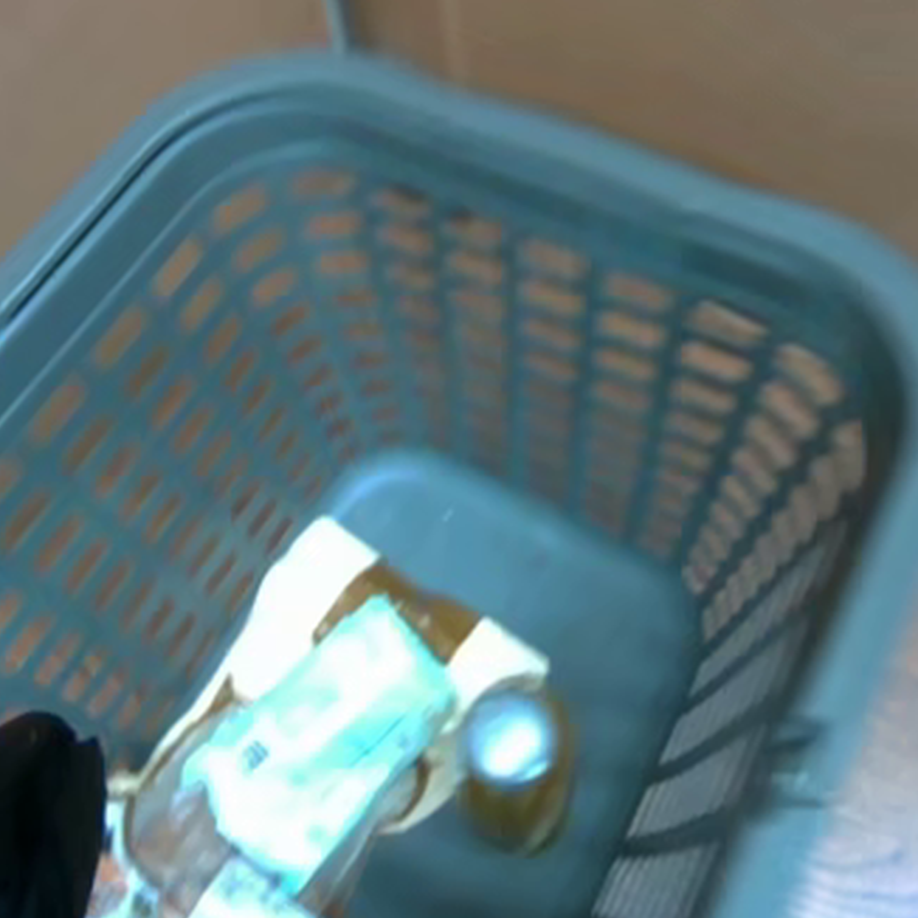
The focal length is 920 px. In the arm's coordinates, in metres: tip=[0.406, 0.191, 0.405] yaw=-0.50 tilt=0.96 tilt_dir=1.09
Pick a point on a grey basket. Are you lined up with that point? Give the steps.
Grey basket: at (378, 305)
Where the gripper would land, going straight down: (522, 909)
Error right in the image ≈ -0.066 m
Error up in the image ≈ 0.249 m
Image right, in the arm's axes = (cos(yaw), sin(yaw)) = (cos(-0.50), sin(-0.50)) = (0.878, -0.479)
Image up, in the arm's axes = (-sin(yaw), cos(yaw)) = (0.479, 0.878)
Move = error right · image right + error up · image up = -0.066 · (0.878, -0.479) + 0.249 · (0.479, 0.878) = (0.061, 0.250) m
Target = tip + move = (0.406, 0.191) + (0.061, 0.250) = (0.467, 0.441) m
Length of the move = √(0.061² + 0.250²) = 0.257 m
Lined up (within 0.02 m)? 0.257 ≥ 0.02, so no
